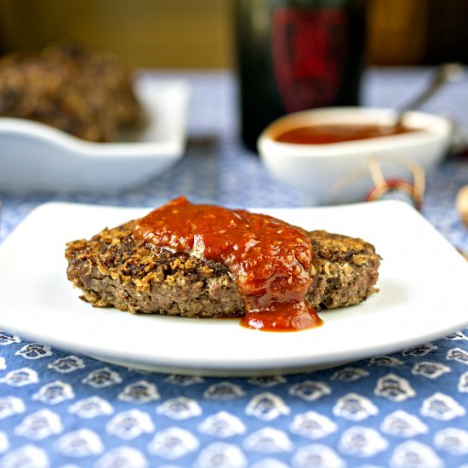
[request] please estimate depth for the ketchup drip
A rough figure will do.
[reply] 47 centimeters
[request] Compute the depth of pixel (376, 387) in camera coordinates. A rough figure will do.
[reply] 44 centimeters
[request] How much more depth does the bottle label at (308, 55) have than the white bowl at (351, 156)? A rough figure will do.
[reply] 10 centimeters
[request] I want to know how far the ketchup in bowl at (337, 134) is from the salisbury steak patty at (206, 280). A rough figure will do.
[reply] 27 centimeters
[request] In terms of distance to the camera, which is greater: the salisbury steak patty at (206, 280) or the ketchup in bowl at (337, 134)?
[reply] the ketchup in bowl
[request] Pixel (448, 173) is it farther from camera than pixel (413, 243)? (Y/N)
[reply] Y
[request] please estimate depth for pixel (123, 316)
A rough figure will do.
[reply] 47 centimeters
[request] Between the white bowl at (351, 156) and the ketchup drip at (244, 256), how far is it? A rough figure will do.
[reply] 20 centimeters
